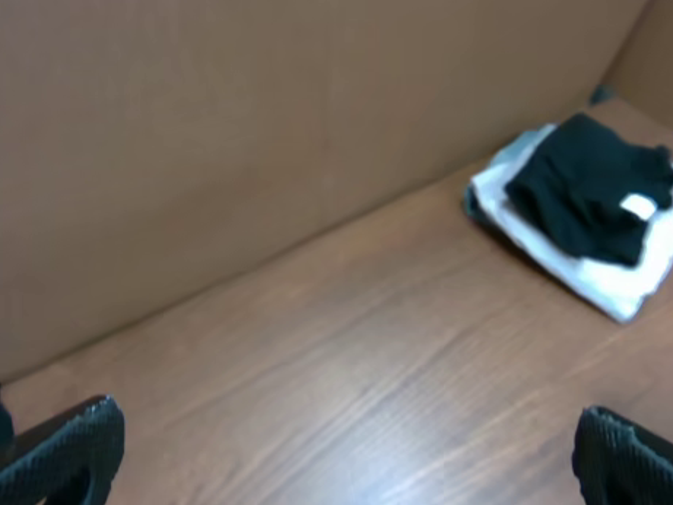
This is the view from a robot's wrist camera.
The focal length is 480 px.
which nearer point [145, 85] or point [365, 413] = point [145, 85]
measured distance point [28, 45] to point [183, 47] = 4.6 inches
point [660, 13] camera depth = 31.9 inches
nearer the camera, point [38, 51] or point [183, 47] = point [38, 51]
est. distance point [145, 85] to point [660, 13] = 34.5 inches
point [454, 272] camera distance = 28.6 inches
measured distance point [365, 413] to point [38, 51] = 19.8 inches
